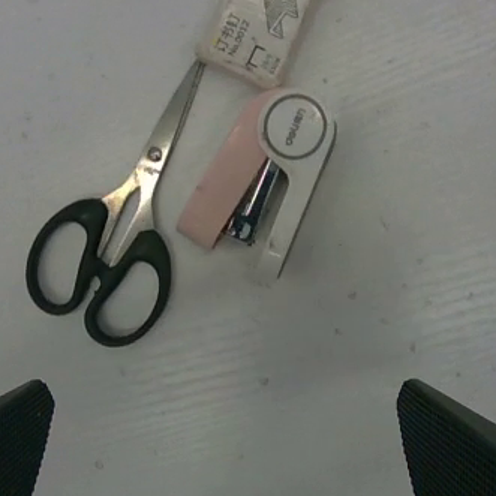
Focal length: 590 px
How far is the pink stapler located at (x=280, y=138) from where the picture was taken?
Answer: Somewhere near 19.5 centimeters.
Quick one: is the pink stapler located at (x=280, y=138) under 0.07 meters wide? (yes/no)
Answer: Yes.
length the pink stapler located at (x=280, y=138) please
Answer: Somewhere around 5.4 centimeters.
